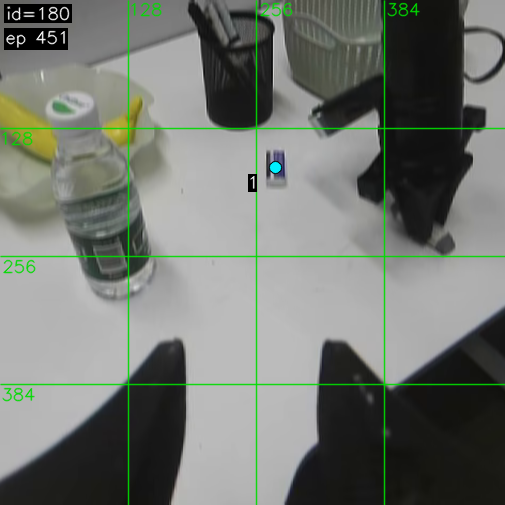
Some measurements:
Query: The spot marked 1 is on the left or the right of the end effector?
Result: right
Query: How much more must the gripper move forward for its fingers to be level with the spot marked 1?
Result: about 42.8 cm
